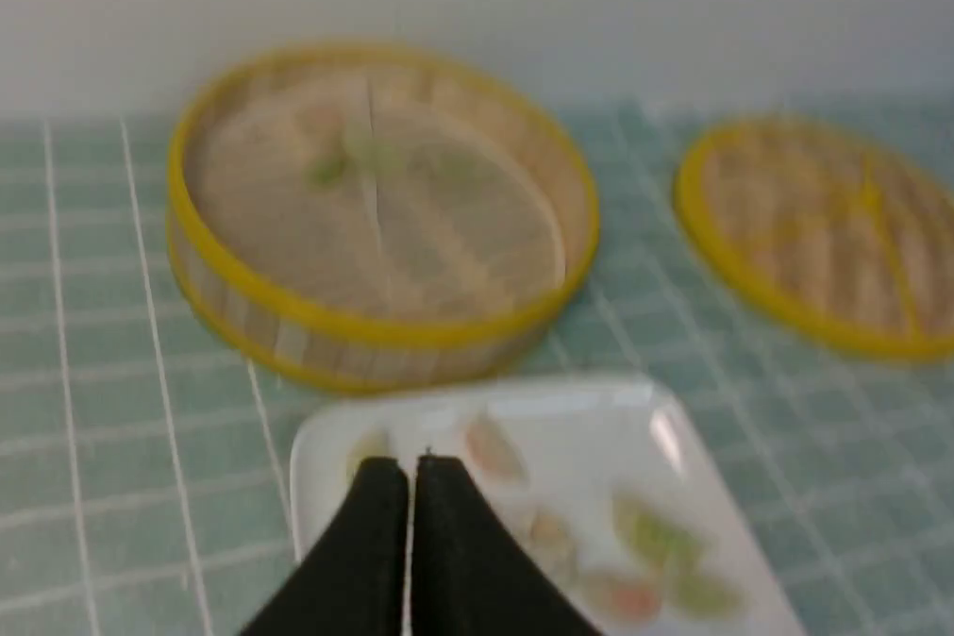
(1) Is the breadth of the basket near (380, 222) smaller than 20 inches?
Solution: yep
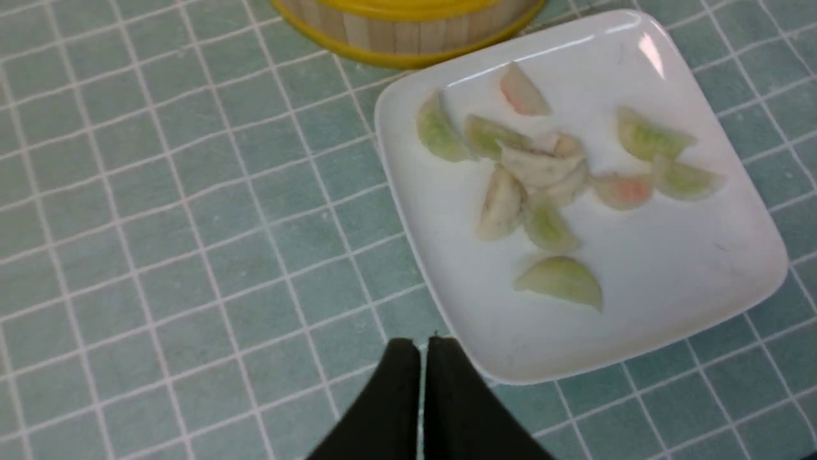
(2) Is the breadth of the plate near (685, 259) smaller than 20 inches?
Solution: yep
